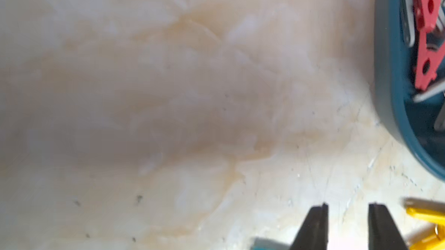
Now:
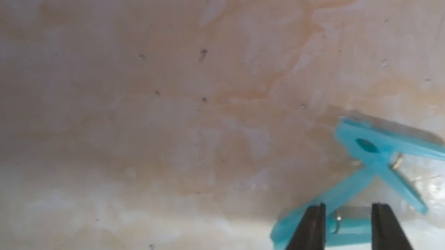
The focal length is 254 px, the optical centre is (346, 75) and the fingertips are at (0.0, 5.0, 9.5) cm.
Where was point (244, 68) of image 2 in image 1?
[174, 210]
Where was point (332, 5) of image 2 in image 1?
[252, 158]
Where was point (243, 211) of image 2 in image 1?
out of view
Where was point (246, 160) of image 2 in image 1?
out of view
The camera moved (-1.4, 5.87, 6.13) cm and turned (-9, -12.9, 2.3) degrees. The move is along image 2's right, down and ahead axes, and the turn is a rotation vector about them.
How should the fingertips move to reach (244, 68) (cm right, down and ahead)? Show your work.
Same point in image 1: (174, 210)
Lens distortion: small, but non-square pixels can throw off triangulation
Estimated depth ≈ 12.8 cm
Right of the camera = (x - centre x) * depth / focal length = (244 - 346) * 12.8 / 254 = -5.1 cm
Down from the camera = (y - centre y) * depth / focal length = (68 - 75) * 12.8 / 254 = -0.4 cm
From the fingertips = (right, down, depth) - fingertips = (-5.1, -0.4, 12.8) - (0.0, 5.0, 9.5) = (-5.1, -5.4, 3.3) cm
Between the fingers? no
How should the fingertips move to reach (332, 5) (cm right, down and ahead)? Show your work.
Same point in image 1: (252, 158)
Lens distortion: small, but non-square pixels can throw off triangulation
Estimated depth ≈ 12.6 cm
Right of the camera ≈ -0.7 cm
Down from the camera ≈ -3.2 cm
From the fingertips = (right, down, depth) - fingertips = (-0.7, -3.2, 12.6) - (0.0, 5.0, 9.5) = (-0.7, -8.2, 3.1) cm
Between the fingers? no
